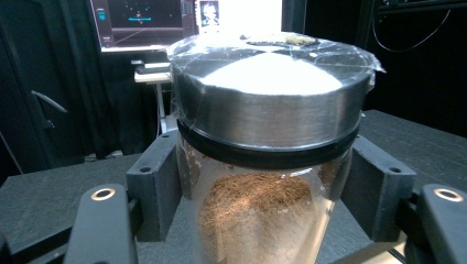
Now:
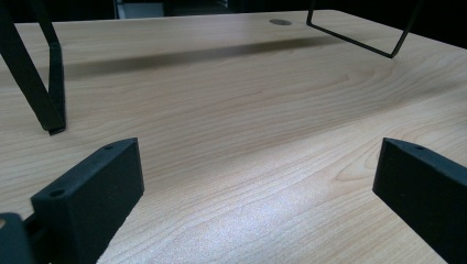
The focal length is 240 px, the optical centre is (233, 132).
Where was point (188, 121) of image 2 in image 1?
out of view
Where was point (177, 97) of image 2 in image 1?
out of view
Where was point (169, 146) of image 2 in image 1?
out of view
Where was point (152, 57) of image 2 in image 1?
out of view
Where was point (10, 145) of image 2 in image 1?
out of view
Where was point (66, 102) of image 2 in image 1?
out of view
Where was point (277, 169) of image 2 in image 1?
out of view
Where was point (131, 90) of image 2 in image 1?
out of view
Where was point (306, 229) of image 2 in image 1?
out of view
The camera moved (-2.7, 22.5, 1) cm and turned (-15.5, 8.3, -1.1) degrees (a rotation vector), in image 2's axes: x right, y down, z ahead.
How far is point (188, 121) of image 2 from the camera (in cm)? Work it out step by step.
Same point in image 1: out of view, so can't triangulate
Estimated depth: about 16.3 cm
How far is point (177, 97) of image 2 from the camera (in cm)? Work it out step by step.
Same point in image 1: out of view, so can't triangulate
Estimated depth: about 18.8 cm
